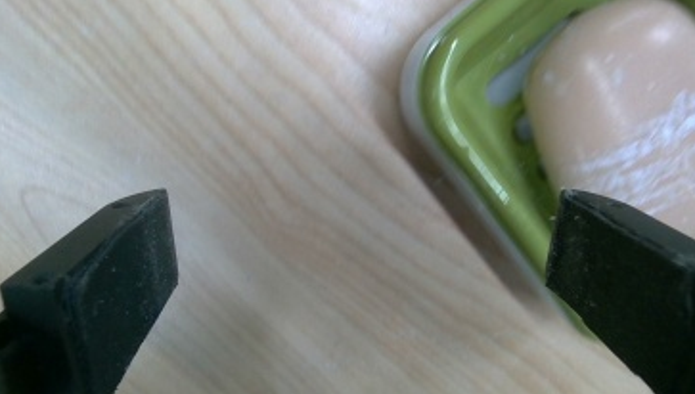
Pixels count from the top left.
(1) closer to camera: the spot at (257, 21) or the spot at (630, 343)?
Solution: the spot at (630, 343)
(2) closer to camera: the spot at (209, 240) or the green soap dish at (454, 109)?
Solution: the green soap dish at (454, 109)
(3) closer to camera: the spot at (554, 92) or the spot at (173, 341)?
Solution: the spot at (554, 92)
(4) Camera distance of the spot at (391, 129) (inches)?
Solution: 5.9 in
